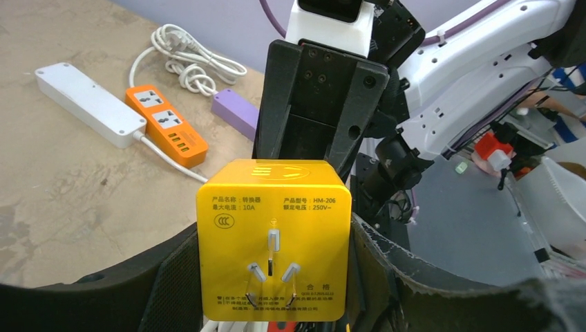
From the viewpoint of this photo, the purple block located at (235, 115) is 536 mm away.
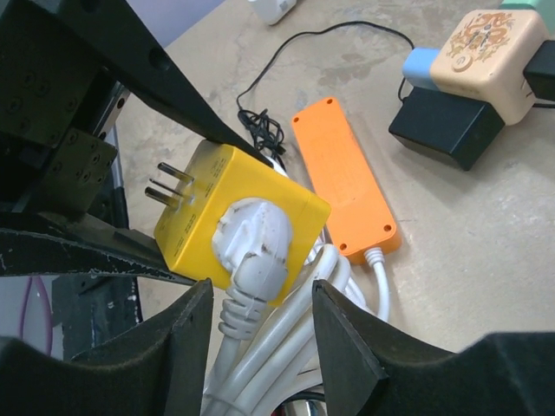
From the viewpoint of this photo, the desk located at (500, 225) is 280 mm away.
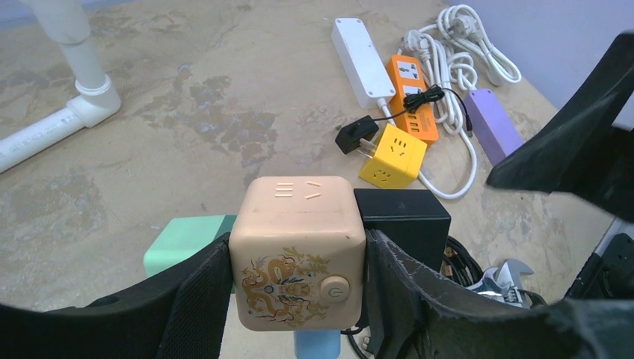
From the viewpoint of this photo, pixel (549, 97) is 657 mm away.
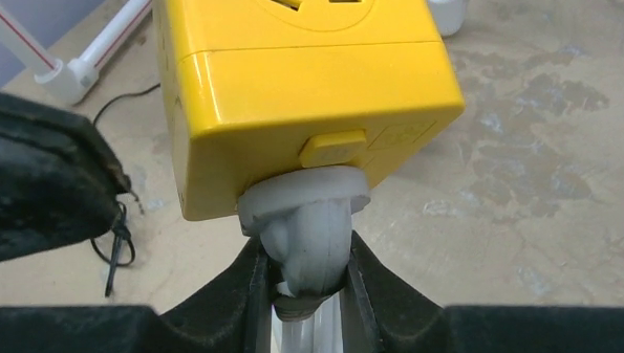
From the viewpoint of this photo, the white plug located at (302, 213) is 106 mm away.
